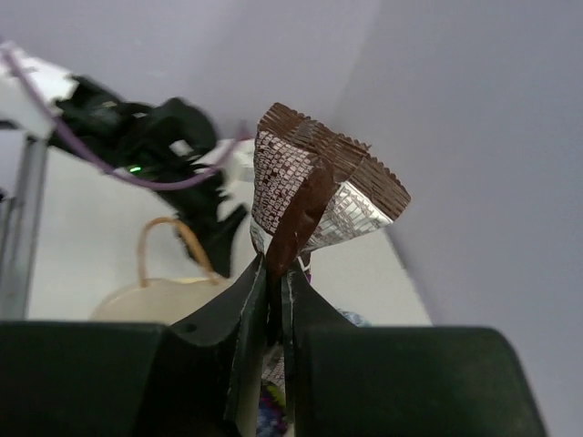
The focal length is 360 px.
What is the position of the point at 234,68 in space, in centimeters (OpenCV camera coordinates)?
(-12.9, -35.0, 80.2)

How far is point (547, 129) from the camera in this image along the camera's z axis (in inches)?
19.17

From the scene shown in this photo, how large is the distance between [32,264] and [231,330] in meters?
0.68

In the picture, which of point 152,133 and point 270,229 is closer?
point 270,229

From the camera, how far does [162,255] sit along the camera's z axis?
2.189 ft

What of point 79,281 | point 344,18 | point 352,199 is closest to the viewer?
point 352,199

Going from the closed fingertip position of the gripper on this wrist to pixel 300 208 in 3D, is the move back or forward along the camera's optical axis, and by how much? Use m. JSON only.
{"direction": "back", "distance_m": 0.022}

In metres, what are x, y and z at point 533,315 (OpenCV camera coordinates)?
(0.361, 0.137, 0.527)

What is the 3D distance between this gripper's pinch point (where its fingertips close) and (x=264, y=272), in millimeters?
30

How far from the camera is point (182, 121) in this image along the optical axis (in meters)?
0.40

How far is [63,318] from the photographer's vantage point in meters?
0.56

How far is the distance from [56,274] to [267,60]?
61.1cm

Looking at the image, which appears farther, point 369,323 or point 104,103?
point 369,323

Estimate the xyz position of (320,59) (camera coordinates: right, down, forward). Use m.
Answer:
(0.068, -0.394, 0.851)

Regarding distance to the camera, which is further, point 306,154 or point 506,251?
point 506,251

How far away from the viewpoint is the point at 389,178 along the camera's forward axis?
0.449ft

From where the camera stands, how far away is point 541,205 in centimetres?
50.3

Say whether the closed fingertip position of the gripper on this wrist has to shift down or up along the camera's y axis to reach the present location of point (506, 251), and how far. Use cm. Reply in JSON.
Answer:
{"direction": "down", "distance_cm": 2.8}

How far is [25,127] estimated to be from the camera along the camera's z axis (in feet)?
1.20

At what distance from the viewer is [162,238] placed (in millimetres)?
689

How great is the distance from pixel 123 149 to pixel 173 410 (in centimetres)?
42.5

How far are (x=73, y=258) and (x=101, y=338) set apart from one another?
2.282 ft

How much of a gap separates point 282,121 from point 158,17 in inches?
27.07

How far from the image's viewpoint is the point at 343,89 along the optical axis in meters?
0.94

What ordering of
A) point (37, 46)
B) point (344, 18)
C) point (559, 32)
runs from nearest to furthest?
point (559, 32) → point (37, 46) → point (344, 18)

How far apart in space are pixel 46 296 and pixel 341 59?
79.2 centimetres

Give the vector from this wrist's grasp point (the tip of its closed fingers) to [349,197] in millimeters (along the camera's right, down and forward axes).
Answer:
(27, -26, -20)
